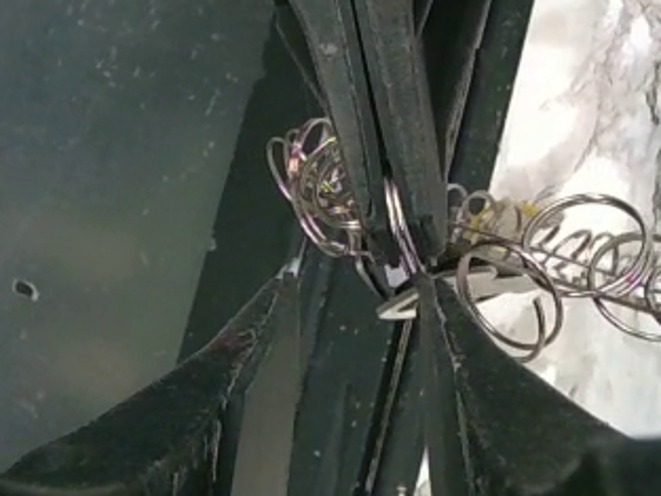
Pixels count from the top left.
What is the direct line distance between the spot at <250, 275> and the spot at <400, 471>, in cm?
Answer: Best guess: 13.1 centimeters.
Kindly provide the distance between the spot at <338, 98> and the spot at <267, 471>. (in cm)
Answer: Approximately 6.2 centimeters.
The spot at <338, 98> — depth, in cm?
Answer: The spot at <338, 98> sits about 14.0 centimeters away.
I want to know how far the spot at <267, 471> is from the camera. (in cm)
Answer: About 11.3 centimeters from the camera.
